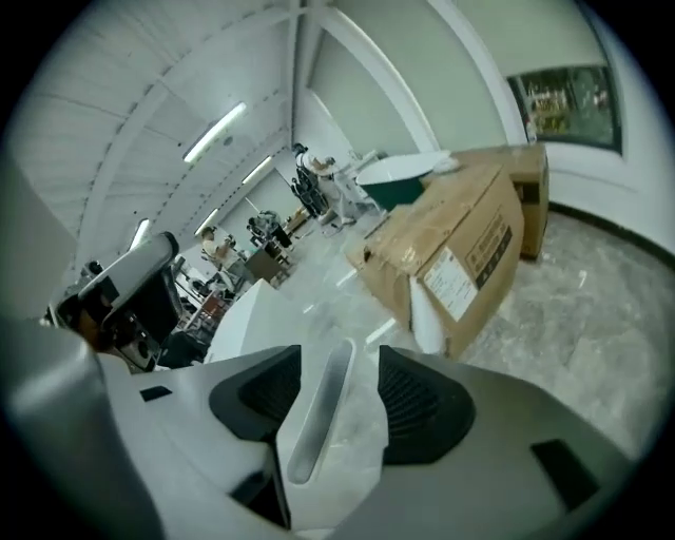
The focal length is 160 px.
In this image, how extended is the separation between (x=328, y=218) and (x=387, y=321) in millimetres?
3310

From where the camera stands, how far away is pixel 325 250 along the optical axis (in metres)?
2.667

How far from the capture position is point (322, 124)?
8.557 feet

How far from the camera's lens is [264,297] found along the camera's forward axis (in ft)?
4.565

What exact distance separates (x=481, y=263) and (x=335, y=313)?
1231 mm

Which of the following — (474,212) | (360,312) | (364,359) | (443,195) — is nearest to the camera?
(474,212)

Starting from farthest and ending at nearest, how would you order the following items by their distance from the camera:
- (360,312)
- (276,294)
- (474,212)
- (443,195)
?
(276,294), (360,312), (443,195), (474,212)

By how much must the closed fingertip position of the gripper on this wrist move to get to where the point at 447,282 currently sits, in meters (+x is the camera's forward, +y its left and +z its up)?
(0.220, -0.259, 0.023)

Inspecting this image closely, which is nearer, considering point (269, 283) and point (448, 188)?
point (448, 188)

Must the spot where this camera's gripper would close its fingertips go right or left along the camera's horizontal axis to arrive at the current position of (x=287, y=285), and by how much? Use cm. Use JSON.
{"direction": "left", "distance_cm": 85.7}

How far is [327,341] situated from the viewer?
1.247 meters

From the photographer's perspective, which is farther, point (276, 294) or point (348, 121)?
point (348, 121)

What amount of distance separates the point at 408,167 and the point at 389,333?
1.739m

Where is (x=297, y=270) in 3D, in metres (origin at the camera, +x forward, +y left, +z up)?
(2.795, 0.720, -0.026)

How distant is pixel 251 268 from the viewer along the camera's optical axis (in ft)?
8.626

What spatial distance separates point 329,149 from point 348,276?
129.77 inches

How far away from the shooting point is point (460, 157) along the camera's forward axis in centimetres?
85.6

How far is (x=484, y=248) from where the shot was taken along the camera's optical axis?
32.9 centimetres

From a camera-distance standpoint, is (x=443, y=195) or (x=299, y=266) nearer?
(x=443, y=195)

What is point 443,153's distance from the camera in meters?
1.162

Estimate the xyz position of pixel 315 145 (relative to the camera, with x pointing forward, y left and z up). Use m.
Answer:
(3.564, 0.591, 3.267)

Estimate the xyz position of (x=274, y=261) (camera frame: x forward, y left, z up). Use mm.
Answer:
(2744, 1138, 144)

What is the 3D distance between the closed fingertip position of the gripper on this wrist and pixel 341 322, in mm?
1269

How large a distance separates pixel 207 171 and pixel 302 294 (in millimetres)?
3564

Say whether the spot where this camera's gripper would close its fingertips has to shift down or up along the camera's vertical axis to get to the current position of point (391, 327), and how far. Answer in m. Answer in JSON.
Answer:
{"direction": "down", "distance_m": 0.334}

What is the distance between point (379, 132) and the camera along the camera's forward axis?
1820 mm

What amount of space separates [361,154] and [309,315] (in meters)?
2.858
